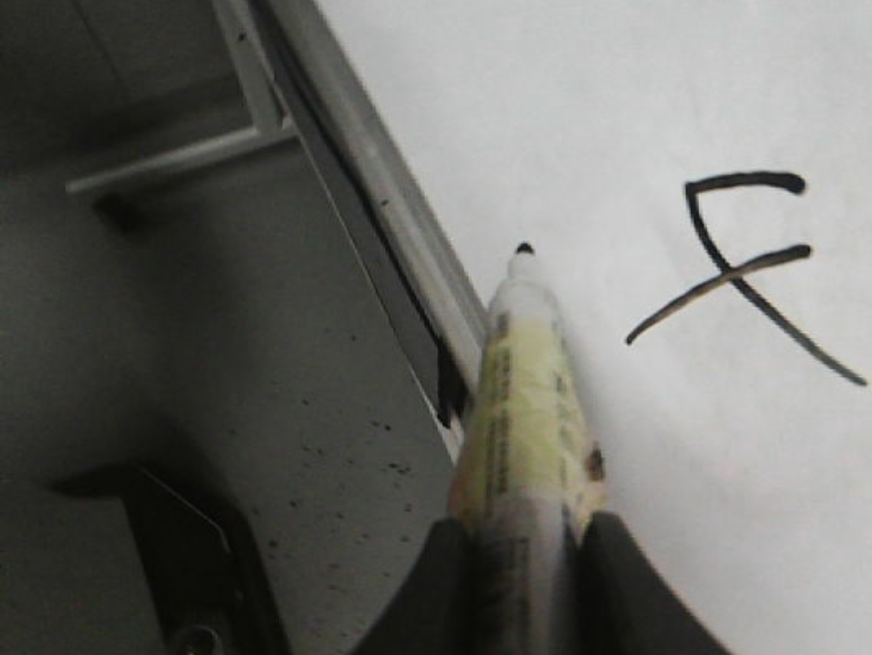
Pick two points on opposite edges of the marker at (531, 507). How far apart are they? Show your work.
Physical size ≈ 2.3 cm
Edge pixels: (449, 507), (596, 507)
Size in pixels = 596 - 449 = 147 px
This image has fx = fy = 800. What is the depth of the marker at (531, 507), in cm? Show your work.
Depth = focal length · physical size / size in pixels = 800 · 2.3 / 147 = 12.5 cm
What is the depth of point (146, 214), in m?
1.185
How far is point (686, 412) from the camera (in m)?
0.234
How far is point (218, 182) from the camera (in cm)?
120.4
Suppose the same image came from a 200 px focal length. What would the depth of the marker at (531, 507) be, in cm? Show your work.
Depth = focal length · physical size / size in pixels = 200 · 2.3 / 147 = 3.1 cm
